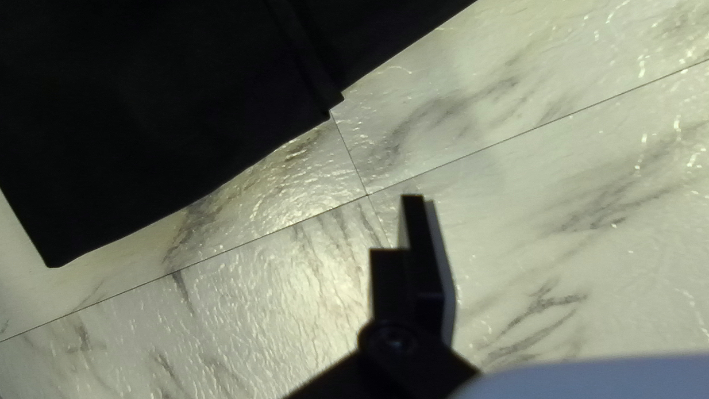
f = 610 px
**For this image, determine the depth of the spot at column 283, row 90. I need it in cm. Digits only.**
31.2

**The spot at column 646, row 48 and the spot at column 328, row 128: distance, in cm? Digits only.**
15.7

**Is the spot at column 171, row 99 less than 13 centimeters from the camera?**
no

